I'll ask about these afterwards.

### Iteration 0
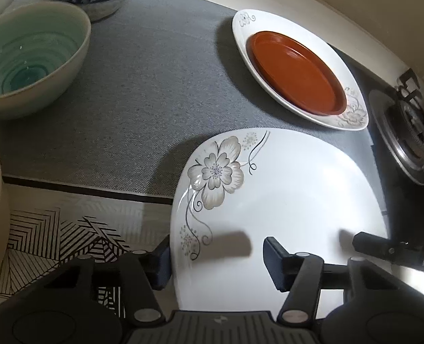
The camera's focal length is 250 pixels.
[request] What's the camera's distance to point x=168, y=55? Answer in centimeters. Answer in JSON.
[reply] {"estimate_cm": 24.4}
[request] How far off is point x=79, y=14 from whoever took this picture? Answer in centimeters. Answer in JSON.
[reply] {"estimate_cm": 16.1}
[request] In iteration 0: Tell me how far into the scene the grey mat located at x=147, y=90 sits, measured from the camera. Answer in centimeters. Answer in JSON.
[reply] {"estimate_cm": 21.6}

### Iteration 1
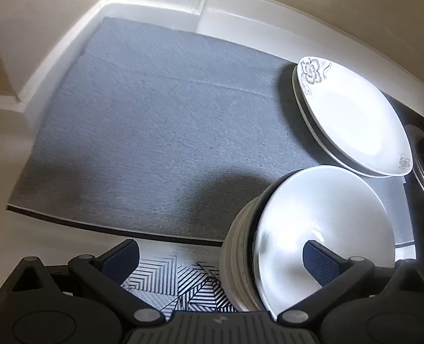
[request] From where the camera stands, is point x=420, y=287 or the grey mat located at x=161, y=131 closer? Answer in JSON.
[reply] {"estimate": "point x=420, y=287"}
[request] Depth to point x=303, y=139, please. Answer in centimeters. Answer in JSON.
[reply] {"estimate_cm": 31.7}
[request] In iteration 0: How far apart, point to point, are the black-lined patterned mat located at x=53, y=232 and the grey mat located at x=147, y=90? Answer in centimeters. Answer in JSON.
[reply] {"estimate_cm": 14.6}
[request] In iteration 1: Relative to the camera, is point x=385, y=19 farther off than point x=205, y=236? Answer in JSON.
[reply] {"estimate": true}

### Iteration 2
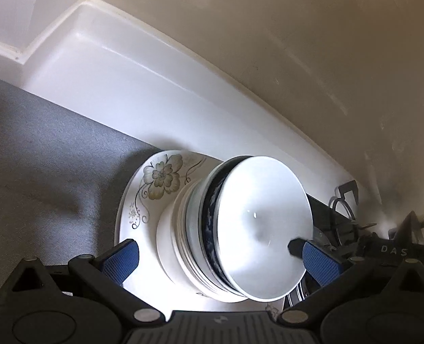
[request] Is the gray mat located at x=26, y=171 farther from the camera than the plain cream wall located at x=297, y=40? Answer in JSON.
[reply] {"estimate": false}
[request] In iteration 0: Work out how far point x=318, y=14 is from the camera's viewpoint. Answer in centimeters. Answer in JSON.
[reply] {"estimate_cm": 43.3}
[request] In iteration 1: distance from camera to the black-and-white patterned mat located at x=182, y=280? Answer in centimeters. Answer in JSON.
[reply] {"estimate_cm": 20.4}
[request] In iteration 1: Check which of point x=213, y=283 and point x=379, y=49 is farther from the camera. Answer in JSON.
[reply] {"estimate": "point x=379, y=49"}
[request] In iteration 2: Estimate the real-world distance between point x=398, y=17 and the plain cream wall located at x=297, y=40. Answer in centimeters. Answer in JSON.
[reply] {"estimate_cm": 19.0}
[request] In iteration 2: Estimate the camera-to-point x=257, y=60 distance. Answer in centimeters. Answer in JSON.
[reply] {"estimate_cm": 39.3}
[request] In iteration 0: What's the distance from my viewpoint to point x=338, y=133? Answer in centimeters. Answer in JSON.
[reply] {"estimate_cm": 28.9}
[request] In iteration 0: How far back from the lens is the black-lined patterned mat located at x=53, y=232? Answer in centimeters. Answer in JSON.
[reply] {"estimate_cm": 14.1}
